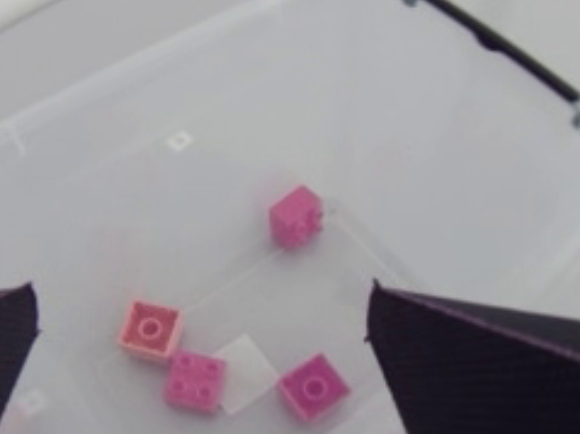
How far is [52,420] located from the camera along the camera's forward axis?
0.304 meters

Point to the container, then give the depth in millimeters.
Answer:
(418, 139), 319 millimeters

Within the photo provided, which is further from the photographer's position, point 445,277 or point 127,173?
point 445,277

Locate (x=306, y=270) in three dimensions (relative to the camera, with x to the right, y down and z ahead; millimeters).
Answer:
(12, 36, 373)

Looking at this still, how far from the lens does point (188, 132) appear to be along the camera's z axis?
274 millimetres

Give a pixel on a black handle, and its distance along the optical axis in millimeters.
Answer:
[488,35], 244 millimeters

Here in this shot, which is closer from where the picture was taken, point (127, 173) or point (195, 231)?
point (127, 173)

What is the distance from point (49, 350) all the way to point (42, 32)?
347mm

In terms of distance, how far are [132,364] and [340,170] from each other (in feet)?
0.637

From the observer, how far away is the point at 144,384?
0.323 meters

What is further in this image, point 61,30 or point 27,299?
point 61,30

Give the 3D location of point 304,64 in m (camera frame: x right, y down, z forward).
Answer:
(0.009, -0.085, 0.299)

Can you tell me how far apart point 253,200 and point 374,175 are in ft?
0.276

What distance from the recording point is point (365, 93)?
32.9 cm

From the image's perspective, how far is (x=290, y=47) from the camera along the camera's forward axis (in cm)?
28.5

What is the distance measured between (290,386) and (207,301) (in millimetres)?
83

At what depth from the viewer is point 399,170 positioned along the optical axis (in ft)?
1.146

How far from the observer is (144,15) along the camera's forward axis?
52.2cm

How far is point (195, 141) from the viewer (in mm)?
283
